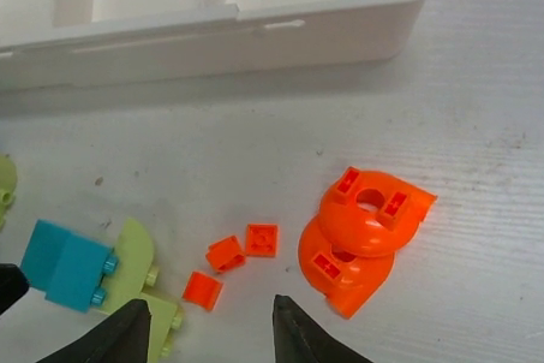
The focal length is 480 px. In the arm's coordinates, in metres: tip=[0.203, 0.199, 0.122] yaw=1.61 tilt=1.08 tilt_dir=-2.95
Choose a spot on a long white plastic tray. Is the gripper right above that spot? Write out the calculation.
Long white plastic tray: at (1, 21)
Spot straight below the gripper: (272, 317)
Gap right in the picture ≈ -0.172 m
Gap up in the picture ≈ 0.196 m
Picture right, in the arm's axes = (cos(yaw), sin(yaw)) = (cos(1.61), sin(1.61)) = (-0.039, 0.999)
Picture up, in the arm's axes = (-sin(yaw), cos(yaw)) = (-0.999, -0.039)
Move = gap right × picture right + gap up × picture up = -0.172 × (-0.039, 0.999) + 0.196 × (-0.999, -0.039) = (-0.189, -0.179) m
New position = tip + move = (0.203, 0.199) + (-0.189, -0.179) = (0.014, 0.020) m
Distance to move = √((-0.189)² + (-0.179)²) = 0.260 m
Lined up (within 0.02 m)? 0.260 ≥ 0.02, so no
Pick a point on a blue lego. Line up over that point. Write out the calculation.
Blue lego: at (65, 263)
Spot straight below the gripper: (272, 317)
Gap right in the picture ≈ -0.079 m
Gap up in the picture ≈ 0.022 m
Picture right, in the arm's axes = (cos(yaw), sin(yaw)) = (cos(1.61), sin(1.61)) = (-0.039, 0.999)
Picture up, in the arm's axes = (-sin(yaw), cos(yaw)) = (-0.999, -0.039)
Move = gap right × picture right + gap up × picture up = -0.079 × (-0.039, 0.999) + 0.022 × (-0.999, -0.039) = (-0.019, -0.080) m
New position = tip + move = (0.203, 0.199) + (-0.019, -0.080) = (0.184, 0.119) m
Distance to move = √((-0.019)² + (-0.080)²) = 0.082 m
Lined up already (within 0.02 m)? 0.082 ≥ 0.02, so no
